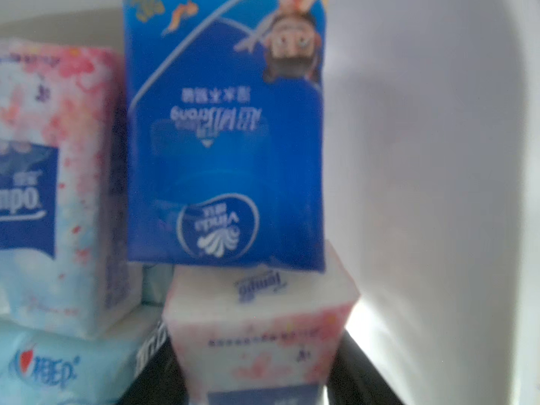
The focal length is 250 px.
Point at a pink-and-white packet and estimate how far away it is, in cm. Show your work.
Location: (262, 326)
Opposite edges: (174, 351), (345, 325)
Size in pixels = √((345 − 174)² + (351 − 325)²) = 173 px
Physical size ≈ 4.4 cm
Distance from the camera = focal length × physical size / size in pixels = 250 × 4.4 / 173 = 6.4 cm
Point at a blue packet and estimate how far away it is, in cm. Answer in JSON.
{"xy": [226, 118], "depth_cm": 5.6}
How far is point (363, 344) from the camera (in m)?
0.123
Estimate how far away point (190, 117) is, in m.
0.057
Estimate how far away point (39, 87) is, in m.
0.064
